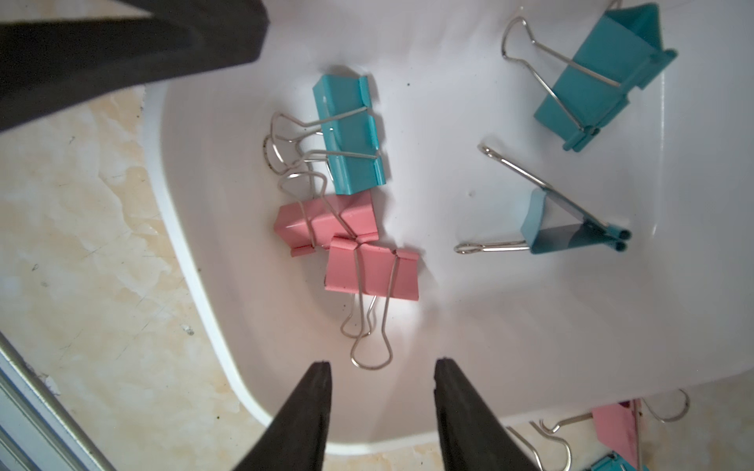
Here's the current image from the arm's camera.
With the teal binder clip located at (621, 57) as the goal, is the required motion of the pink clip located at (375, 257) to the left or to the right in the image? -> right
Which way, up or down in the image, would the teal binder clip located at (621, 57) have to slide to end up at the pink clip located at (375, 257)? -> down
